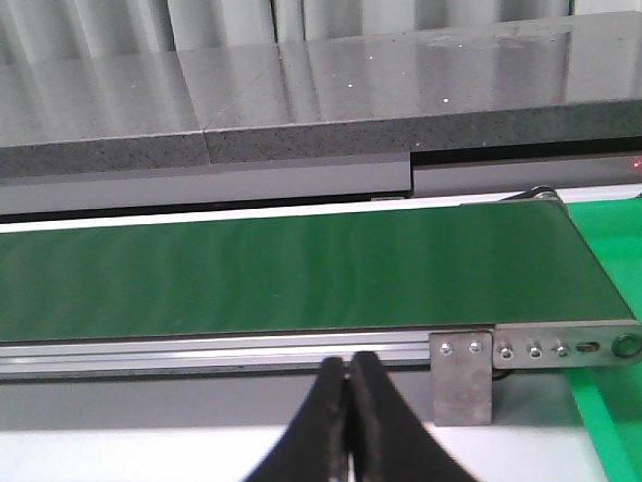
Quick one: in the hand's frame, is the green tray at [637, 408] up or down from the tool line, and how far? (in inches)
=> down: 5.1
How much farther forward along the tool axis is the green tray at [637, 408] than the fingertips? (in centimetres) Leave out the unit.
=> 16.6
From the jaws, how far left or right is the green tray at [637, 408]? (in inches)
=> right: 6.8
